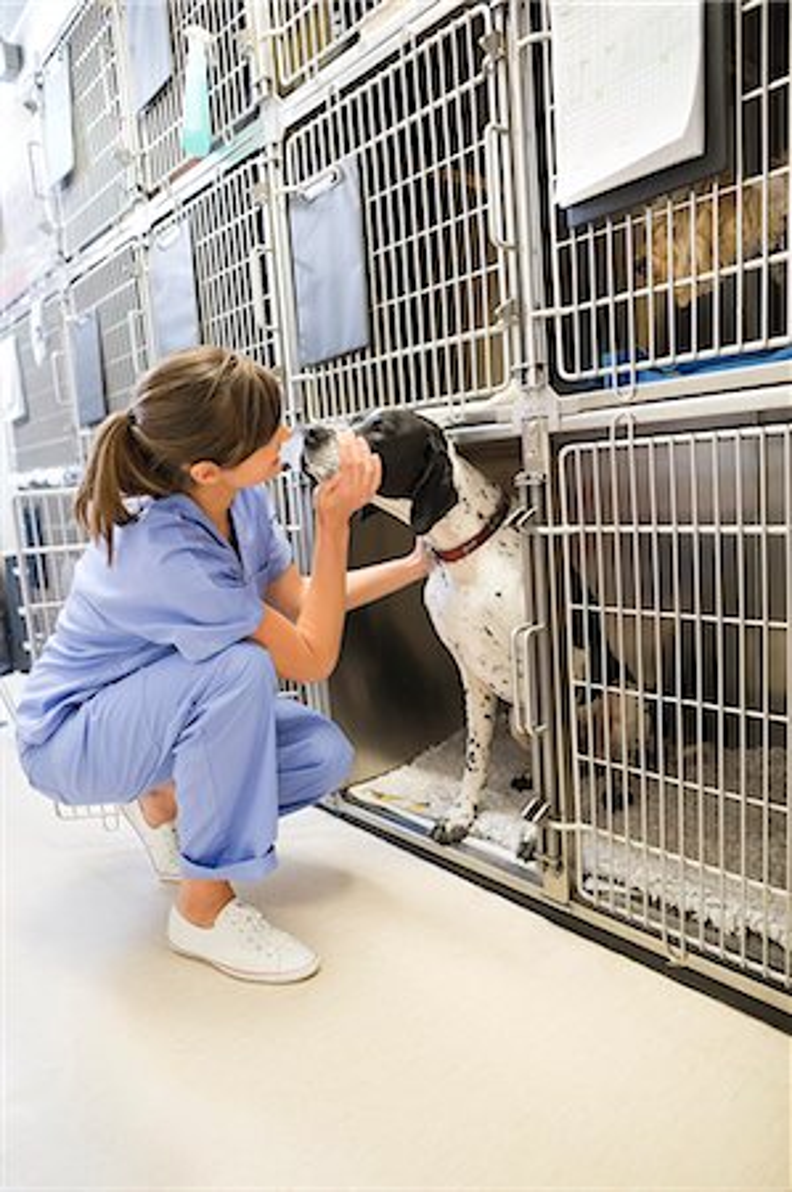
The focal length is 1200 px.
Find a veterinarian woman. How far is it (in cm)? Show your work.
Position in the image: (199, 645)
Opposite edges: (199, 957), (205, 348)
Span in pixels = √((205 − 199)² + (957 − 348)²) = 609 px
True span ≈ 92.7 cm
Depth = focal length × true span / span in pixels = 1200 × 92.7 / 609 = 182.7 cm
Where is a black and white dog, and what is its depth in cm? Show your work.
Position in the image: (456, 576)
Opposite edges: (403, 411), (525, 851)
Span in pixels = √((525 − 403)² + (851 − 411)²) = 457 px
True span ≈ 77.3 cm
Depth = focal length × true span / span in pixels = 1200 × 77.3 / 457 = 203.0 cm
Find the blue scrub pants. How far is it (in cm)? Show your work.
Position in the image: (199, 753)
Opposite edges: (22, 748), (348, 772)
Span in pixels = √((348 − 22)² + (772 − 748)²) = 327 px
True span ≈ 49.7 cm
Depth = focal length × true span / span in pixels = 1200 × 49.7 / 327 = 182.4 cm
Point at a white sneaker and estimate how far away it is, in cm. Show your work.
Position in the image: (242, 946)
Opposite edges: (168, 925), (316, 965)
Span in pixels = √((316 − 168)² + (965 − 925)²) = 153 px
True span ≈ 23.2 cm
Depth = focal length × true span / span in pixels = 1200 × 23.2 / 153 = 182.0 cm
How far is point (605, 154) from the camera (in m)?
1.601
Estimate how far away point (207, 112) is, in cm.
246.7
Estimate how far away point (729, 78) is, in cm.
149.9
